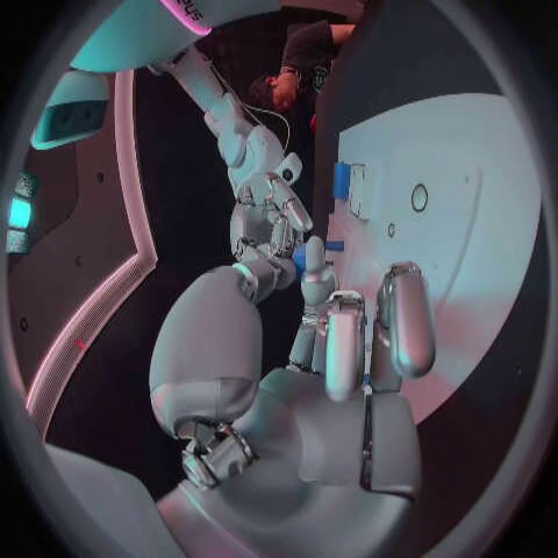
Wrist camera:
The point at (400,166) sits 0.125 meters from the camera.
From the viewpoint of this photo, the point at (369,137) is 0.179 meters away.
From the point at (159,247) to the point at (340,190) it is 1.620 meters.
